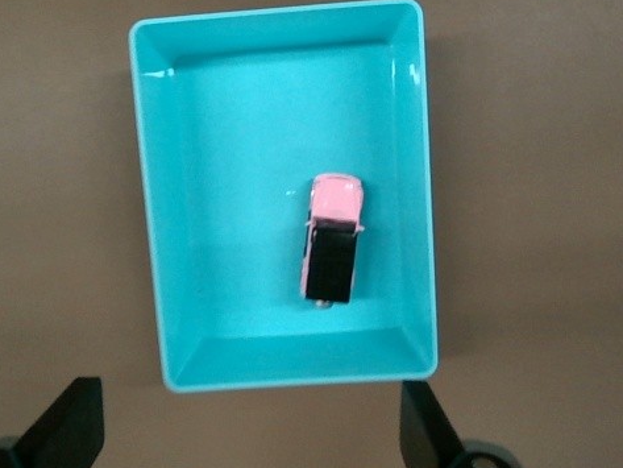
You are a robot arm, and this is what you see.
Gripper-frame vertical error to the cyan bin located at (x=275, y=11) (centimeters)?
up 19
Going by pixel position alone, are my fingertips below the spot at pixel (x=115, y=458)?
no
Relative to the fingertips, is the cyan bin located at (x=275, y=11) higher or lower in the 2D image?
higher
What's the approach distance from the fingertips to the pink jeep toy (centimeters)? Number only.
32
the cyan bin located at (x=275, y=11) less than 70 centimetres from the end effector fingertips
yes
